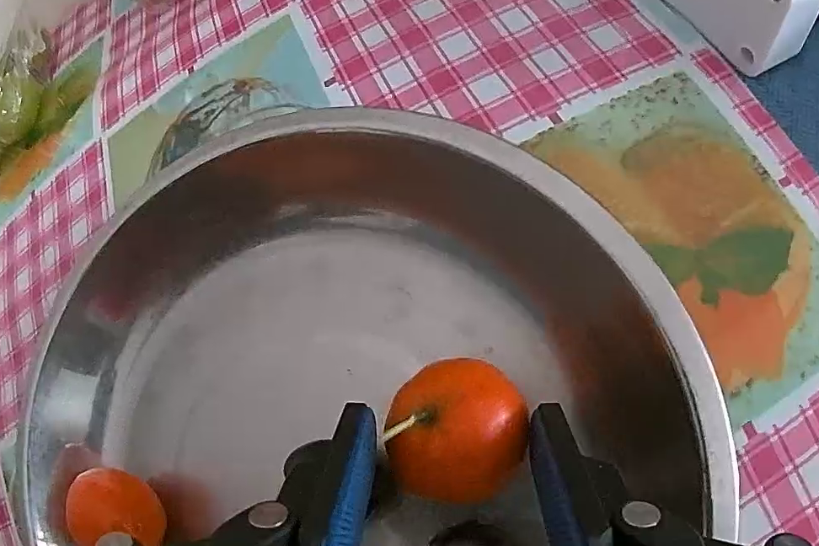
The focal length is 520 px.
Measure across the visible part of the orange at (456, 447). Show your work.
Actual size ≈ 3.2 cm
Edge pixels: (456, 358), (456, 501)
Apparent size = 501 - 358 = 143 px
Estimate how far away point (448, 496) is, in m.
0.108
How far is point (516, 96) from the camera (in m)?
0.172
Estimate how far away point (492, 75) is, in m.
0.177
